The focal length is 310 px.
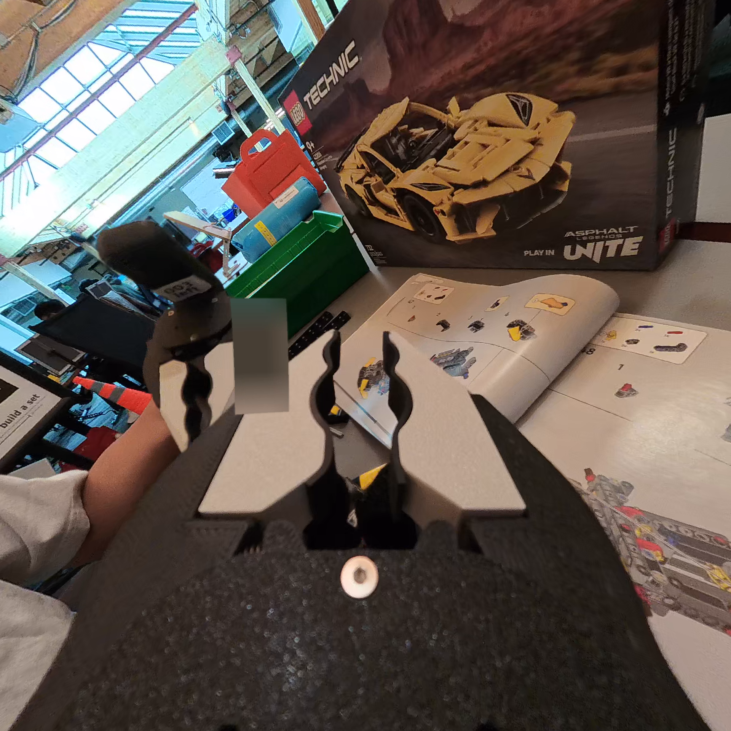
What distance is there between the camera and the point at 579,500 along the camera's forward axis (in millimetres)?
65

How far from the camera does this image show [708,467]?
5.96 inches

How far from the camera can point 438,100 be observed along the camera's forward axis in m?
0.253

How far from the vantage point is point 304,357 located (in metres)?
0.112

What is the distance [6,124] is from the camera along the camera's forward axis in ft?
10.315

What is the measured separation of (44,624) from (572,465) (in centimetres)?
47.7

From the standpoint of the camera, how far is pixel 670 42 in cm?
16.0

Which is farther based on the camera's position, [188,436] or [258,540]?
[188,436]

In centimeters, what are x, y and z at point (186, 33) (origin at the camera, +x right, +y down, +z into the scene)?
(-285.7, -529.2, 489.1)

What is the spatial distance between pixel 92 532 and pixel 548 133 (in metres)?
0.613

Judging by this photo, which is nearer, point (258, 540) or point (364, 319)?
point (258, 540)

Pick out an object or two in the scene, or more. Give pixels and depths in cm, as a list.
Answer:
- open instruction booklet (494, 348): 23.2 cm
- green bin (300, 261): 48.9 cm

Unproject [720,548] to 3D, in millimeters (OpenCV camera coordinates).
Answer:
(155, 80, 134)

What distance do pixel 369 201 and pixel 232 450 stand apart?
0.420 metres

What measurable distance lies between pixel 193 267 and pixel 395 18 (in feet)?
0.804

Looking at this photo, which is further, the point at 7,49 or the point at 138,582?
the point at 7,49

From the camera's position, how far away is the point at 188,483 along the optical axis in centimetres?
6.8

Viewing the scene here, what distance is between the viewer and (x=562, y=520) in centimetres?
6.1
